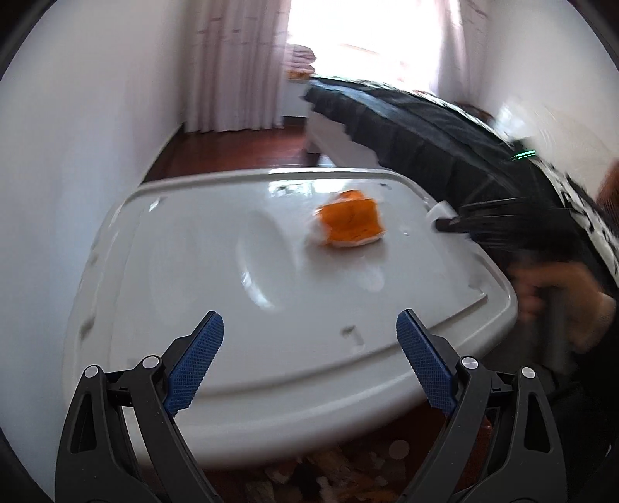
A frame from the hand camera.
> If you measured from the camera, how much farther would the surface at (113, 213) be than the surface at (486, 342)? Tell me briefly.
7.0 cm, approximately.
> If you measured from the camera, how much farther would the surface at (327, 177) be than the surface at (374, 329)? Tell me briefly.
23.9 cm, approximately.
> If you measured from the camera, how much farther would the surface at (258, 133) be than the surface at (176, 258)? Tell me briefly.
149.3 cm, approximately.
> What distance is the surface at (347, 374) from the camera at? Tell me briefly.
Approximately 20.2 cm.
